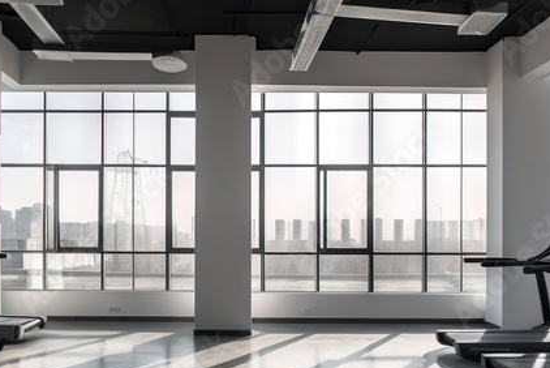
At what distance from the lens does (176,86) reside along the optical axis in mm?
9739

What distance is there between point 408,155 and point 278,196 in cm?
223

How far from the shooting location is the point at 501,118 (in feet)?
30.7

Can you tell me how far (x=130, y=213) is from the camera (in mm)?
10362

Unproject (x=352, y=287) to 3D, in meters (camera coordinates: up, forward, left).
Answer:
(-1.71, 10.39, -1.23)

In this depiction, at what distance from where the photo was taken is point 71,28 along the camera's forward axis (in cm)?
878

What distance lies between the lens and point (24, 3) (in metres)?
6.17

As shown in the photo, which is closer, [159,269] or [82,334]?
[82,334]

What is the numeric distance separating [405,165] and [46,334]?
6230 mm

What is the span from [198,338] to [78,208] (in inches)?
139

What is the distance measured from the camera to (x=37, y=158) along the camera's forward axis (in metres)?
10.4

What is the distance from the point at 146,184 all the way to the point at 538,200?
591 centimetres

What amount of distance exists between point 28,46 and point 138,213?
3094 millimetres

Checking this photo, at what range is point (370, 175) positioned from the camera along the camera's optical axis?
1067 centimetres

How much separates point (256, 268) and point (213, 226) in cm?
188

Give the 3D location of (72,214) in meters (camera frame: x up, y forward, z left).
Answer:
(-0.52, 10.28, 3.39)

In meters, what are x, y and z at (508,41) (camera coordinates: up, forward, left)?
(1.96, 9.45, -3.24)

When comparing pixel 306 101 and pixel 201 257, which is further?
pixel 306 101

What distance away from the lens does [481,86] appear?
9984 mm

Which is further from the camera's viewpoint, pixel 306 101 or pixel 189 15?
pixel 306 101

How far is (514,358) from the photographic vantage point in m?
6.01
